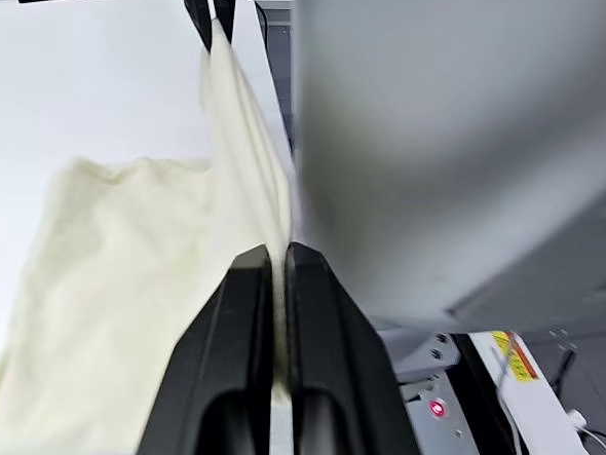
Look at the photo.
From where this photo was taken, how far away is the cloth near (129,286)? Report lengths in centimetres. Digits only.
22.1

Looking at this photo, would you say point (10,350) is nearer to the camera than point (347,310)? (Y/N)
N

Which is closer to the camera if you compare point (41,224) and point (41,331)?
point (41,331)

How far off is point (10,350) from the cloth near (129,286)? Report lengths in centimetres. Digits only.
7.6

what is distance of point (28,369) to the camera
Report lengths in centimetres. Digits only.
17.8

How far away does point (289,270) sit from the point where this was shot? Report lengths in centimetres. Digits only.
7.7

